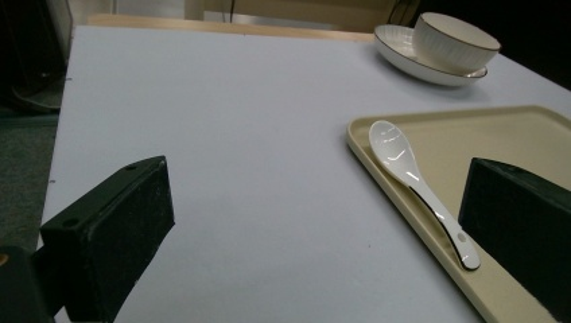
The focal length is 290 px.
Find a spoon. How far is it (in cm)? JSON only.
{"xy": [389, 141], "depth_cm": 25.9}
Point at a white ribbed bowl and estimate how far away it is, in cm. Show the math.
Pixel: (454, 46)
Endpoints: (414, 32), (490, 58)
Size in pixels = √((490 − 414)² + (58 − 32)²) = 80 px
Physical size ≈ 10.5 cm
Depth = focal length × physical size ÷ size in pixels = 290 × 10.5 ÷ 80 = 38.1 cm
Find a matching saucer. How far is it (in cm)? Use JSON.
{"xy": [393, 37], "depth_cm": 50.3}
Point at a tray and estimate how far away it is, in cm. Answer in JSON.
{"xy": [517, 136], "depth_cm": 36.0}
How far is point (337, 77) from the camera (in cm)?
37.8
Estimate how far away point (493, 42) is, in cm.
41.1
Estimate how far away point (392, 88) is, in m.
0.39
